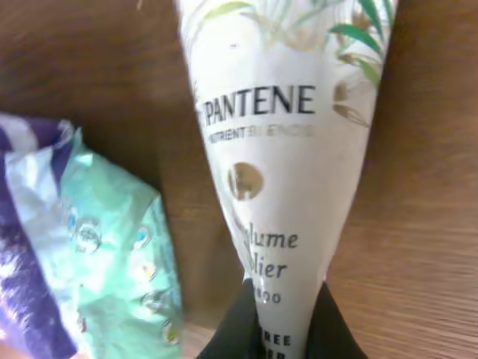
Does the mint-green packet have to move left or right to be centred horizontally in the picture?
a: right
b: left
a

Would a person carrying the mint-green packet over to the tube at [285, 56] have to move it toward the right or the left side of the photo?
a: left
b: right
b

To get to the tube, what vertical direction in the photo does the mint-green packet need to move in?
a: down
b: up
b

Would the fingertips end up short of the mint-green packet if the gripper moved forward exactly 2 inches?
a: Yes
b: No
b

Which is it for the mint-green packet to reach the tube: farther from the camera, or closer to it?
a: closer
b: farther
a

